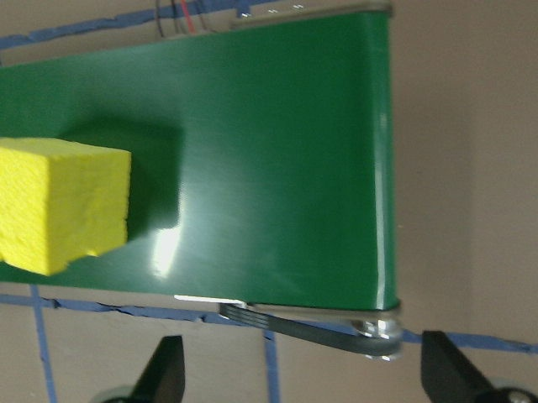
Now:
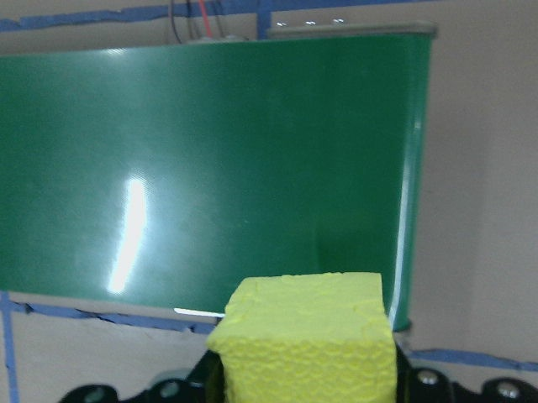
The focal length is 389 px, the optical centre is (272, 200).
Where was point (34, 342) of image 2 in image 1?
[63, 335]
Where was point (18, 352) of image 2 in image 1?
[51, 344]
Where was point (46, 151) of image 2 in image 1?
hidden
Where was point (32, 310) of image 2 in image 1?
[59, 305]
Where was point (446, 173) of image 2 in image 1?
[438, 152]
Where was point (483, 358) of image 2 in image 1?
[490, 341]
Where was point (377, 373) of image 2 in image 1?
moved
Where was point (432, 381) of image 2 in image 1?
on the gripper
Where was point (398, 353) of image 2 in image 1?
on the gripper
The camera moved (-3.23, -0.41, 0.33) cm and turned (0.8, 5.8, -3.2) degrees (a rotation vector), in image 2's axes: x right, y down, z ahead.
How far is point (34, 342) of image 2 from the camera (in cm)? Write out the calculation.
Match in image 1: (63, 335)
Lens distortion: small
With the camera's turn undone = (63, 335) rotated by (-0.8, -5.8, 3.2) degrees = (0, 336)
Parallax in x = 0 - 34 = -34 px
Pixels from centre = 0 - 272 = -272 px
Depth = (focal length * move right - pixels from centre * move ahead) / parallax = (389 * (-3.23) - (-272) * 0.33) / (-34) = (-1256.47 - (-89.76)) / (-34) = -1166.71 / (-34) = 34.3 cm
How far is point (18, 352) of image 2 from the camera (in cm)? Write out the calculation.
Match in image 1: (51, 344)
Lens distortion: small
With the camera's turn undone = (51, 344) rotated by (-0.8, -5.8, 3.2) degrees = (-15, 346)
Parallax in x = -15 - 18 = -33 px
Pixels from centre = -15 - 272 = -287 px
Depth = (focal length * move right - pixels from centre * move ahead) / parallax = (389 * (-3.23) - (-287) * 0.33) / (-33) = (-1256.47 - (-94.71)) / (-33) = -1161.76 / (-33) = 35.2 cm
